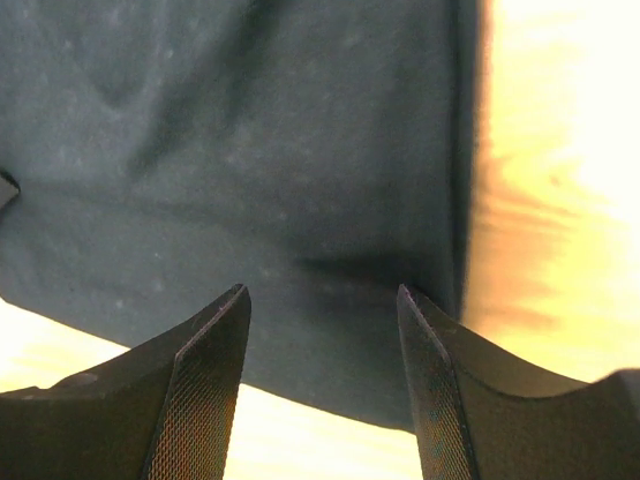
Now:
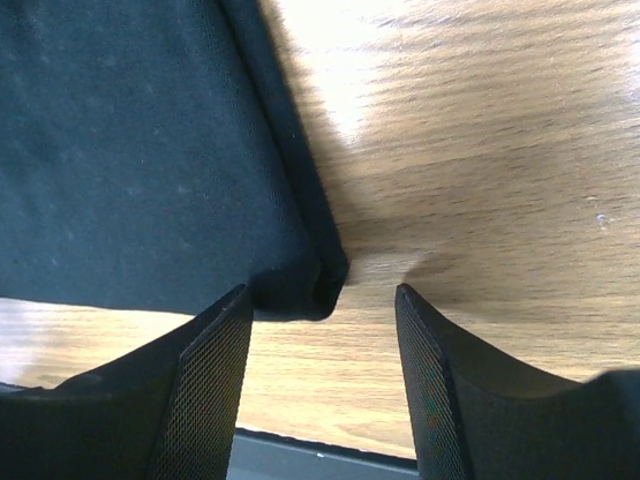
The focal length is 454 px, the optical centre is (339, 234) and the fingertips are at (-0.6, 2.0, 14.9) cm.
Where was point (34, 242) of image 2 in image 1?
[102, 281]
